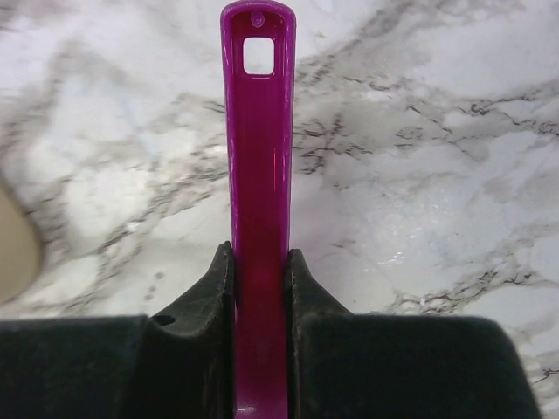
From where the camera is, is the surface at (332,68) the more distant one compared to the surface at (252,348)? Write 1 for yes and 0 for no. 1
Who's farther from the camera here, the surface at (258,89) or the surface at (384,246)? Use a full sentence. Between the surface at (258,89) and the surface at (384,246), the object deeper in the scene is the surface at (384,246).
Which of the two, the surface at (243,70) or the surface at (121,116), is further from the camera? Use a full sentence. For the surface at (243,70) versus the surface at (121,116), the deeper object is the surface at (121,116).
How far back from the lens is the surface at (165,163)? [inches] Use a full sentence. The camera is separated from the surface at (165,163) by 8.3 in.
